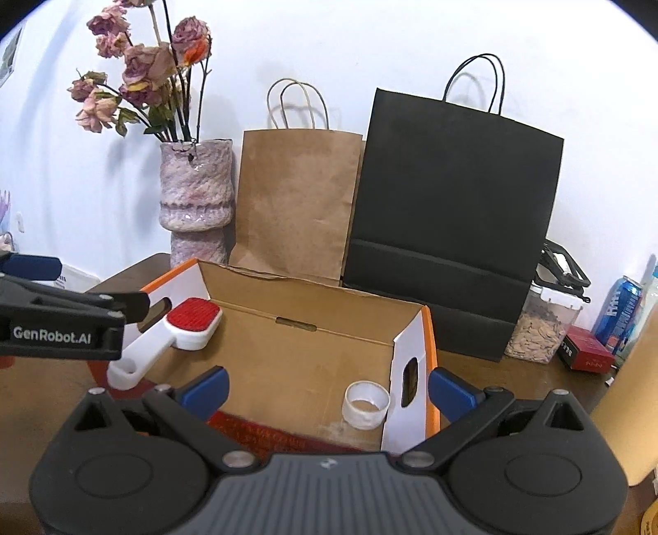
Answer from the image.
### Need depth of the spot at pixel 111,209 from the camera. Answer in a sentence.
Seen from the camera, the spot at pixel 111,209 lies at a depth of 62.4 centimeters.

### Checking: how far is the spot at pixel 294,250 from my camera right now? Answer in a sentence.
In camera coordinates, the spot at pixel 294,250 has a depth of 44.5 centimeters.

### Let me know the depth of the spot at pixel 558,321. Answer in a sentence.
From where the picture was taken, the spot at pixel 558,321 is about 35.1 centimeters away.

### Guess how far the spot at pixel 515,146 is from the lens. Answer in a sentence.
From the viewpoint of this photo, the spot at pixel 515,146 is 28.2 centimeters away.

### Which of the spot at pixel 341,435 or the spot at pixel 87,241 is the shorter distance from the camera? Answer in a sentence.
Of the spot at pixel 341,435 and the spot at pixel 87,241, nearest the camera position is the spot at pixel 341,435.

